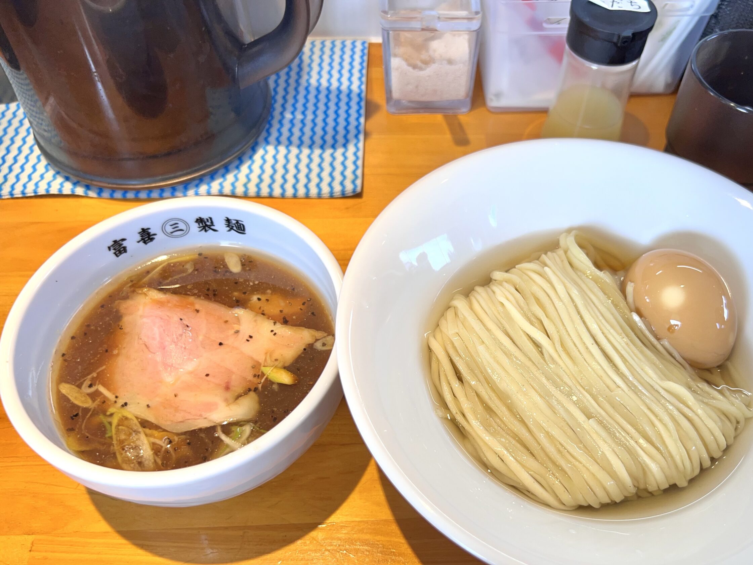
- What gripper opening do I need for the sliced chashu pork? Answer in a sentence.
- The sliced chashu pork is roughly 0.053 metres across.
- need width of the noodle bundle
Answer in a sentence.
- The noodle bundle measures 0.098 metres across.
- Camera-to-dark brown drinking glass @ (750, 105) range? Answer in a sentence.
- The dark brown drinking glass @ (750, 105) is at a depth of 0.349 metres.
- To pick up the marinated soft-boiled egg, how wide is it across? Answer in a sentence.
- The physical width of the marinated soft-boiled egg comes out to 0.037 metres.
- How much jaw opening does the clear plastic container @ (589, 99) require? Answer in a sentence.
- A gripper closing on the clear plastic container @ (589, 99) needs an opening of about 0.040 metres.
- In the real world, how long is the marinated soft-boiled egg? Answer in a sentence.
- A ruler laid along the marinated soft-boiled egg would read about 0.056 metres.
